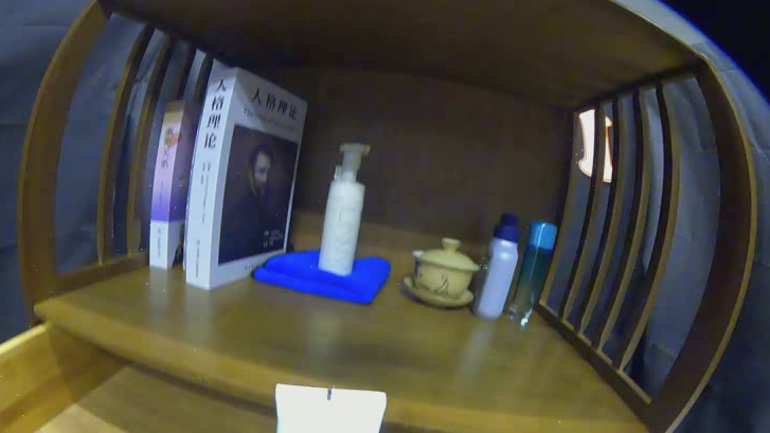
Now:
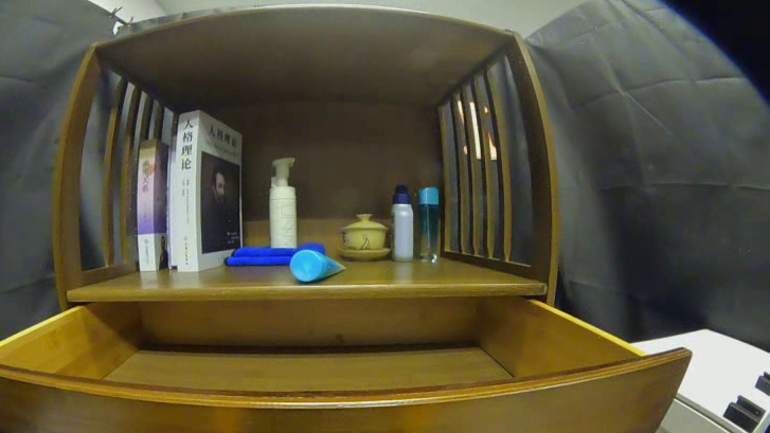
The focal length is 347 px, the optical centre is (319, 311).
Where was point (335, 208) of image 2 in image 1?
[416, 216]
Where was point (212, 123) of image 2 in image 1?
[259, 86]
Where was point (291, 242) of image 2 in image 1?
[345, 260]
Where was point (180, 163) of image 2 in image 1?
[204, 138]
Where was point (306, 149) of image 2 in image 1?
[390, 137]
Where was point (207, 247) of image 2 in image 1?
[226, 255]
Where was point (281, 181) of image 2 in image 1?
[347, 175]
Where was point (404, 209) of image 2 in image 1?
[506, 248]
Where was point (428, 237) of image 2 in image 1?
[527, 286]
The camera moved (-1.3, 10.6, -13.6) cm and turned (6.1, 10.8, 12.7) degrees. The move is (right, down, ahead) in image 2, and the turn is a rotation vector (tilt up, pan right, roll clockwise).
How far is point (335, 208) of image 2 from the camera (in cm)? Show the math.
Same point in image 1: (416, 216)
Lens distortion: too large to triangulate
Depth by eye: about 63.9 cm
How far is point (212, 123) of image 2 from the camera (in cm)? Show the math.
Same point in image 1: (259, 86)
Lens distortion: too large to triangulate
Depth by eye: about 43.3 cm
